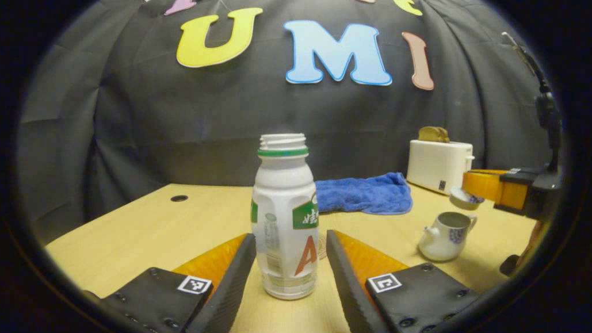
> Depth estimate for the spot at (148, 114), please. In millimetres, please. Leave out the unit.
495
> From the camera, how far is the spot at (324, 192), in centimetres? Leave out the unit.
44.0
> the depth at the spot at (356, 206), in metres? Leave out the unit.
0.413
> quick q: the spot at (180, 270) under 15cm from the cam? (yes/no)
yes
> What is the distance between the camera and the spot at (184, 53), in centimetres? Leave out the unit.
43.5
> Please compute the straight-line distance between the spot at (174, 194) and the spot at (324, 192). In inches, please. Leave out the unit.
19.5
